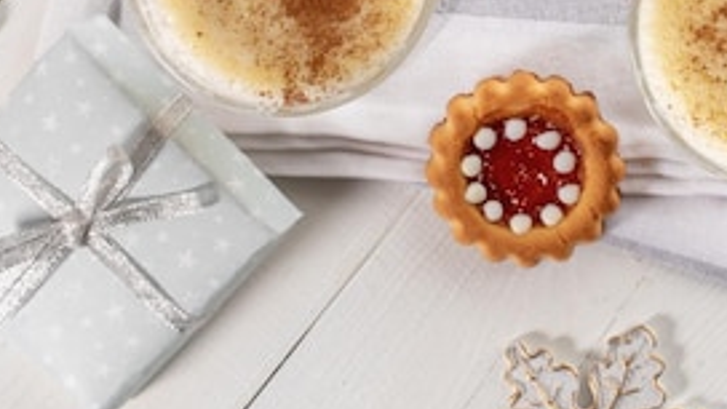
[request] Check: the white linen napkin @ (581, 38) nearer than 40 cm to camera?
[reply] no
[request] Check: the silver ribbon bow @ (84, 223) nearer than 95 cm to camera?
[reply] yes
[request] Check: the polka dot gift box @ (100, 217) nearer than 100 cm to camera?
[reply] yes
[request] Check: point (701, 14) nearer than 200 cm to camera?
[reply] yes
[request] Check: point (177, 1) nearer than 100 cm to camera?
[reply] yes
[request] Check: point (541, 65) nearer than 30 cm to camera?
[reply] no
